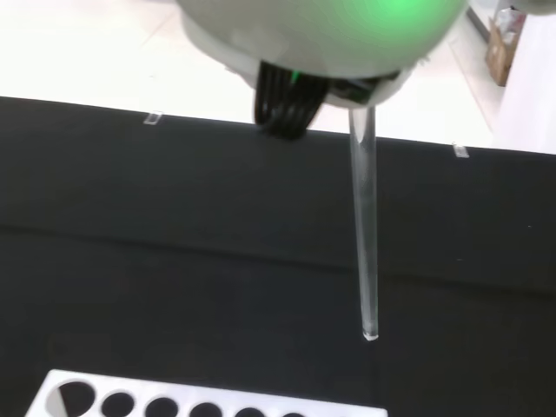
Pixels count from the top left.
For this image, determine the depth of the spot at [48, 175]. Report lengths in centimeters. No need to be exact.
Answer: Around 72 centimeters.
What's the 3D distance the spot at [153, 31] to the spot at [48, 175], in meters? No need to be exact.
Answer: Best guess: 2.70 meters.
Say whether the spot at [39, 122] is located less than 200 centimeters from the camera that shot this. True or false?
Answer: True
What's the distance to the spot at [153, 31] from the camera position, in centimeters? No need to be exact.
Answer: It's about 318 centimeters away.
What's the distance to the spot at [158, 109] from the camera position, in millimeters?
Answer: I'd estimate 2327 millimeters.
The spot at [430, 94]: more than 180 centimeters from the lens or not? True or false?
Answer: True
